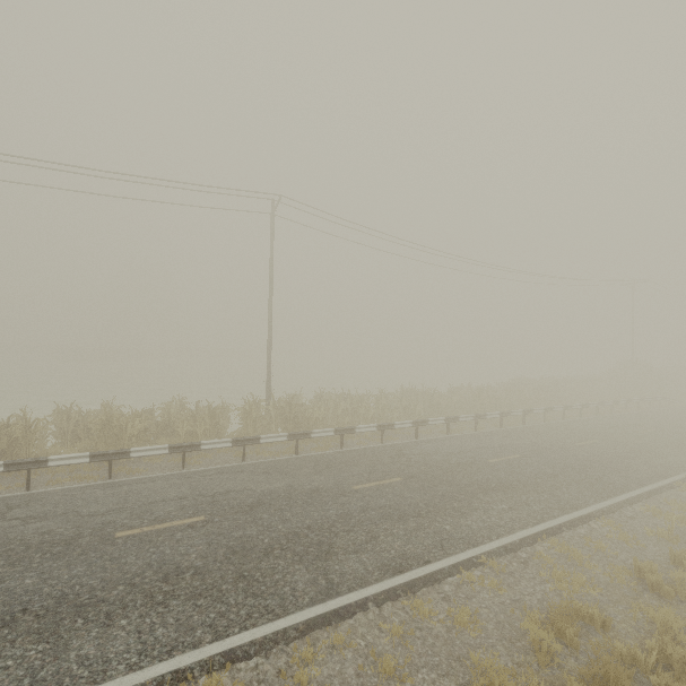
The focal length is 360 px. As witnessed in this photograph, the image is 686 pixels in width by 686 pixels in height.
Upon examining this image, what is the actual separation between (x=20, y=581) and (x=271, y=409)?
424 inches

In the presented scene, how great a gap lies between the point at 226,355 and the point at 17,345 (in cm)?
3468

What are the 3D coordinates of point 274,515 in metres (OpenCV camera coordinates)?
(-1.67, 4.19, 8.69)

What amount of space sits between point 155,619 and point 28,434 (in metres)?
9.32

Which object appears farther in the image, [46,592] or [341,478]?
[341,478]

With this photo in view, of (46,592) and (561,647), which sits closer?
(561,647)

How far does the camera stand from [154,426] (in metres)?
15.1

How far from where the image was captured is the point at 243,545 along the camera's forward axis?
24.4 feet

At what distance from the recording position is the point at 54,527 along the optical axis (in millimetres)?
7810

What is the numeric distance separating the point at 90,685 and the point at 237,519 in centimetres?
402

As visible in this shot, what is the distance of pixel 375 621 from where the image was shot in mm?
5912

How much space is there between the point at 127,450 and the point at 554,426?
2042cm

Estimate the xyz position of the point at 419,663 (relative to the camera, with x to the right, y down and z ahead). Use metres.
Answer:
(1.10, 4.62, 5.17)

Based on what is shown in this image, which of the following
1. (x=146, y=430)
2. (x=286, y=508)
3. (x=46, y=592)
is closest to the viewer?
(x=46, y=592)

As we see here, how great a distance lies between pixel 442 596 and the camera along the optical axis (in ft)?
21.5

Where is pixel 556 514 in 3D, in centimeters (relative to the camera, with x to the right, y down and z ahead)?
(567, 459, 960)

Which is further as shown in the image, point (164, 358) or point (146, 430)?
point (164, 358)

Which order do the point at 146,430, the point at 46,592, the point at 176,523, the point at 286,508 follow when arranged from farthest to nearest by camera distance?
the point at 146,430 → the point at 286,508 → the point at 176,523 → the point at 46,592

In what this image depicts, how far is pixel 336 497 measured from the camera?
980 centimetres

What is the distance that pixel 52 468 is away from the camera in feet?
38.7

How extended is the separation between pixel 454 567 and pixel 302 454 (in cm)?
745

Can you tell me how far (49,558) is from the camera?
6.73 metres
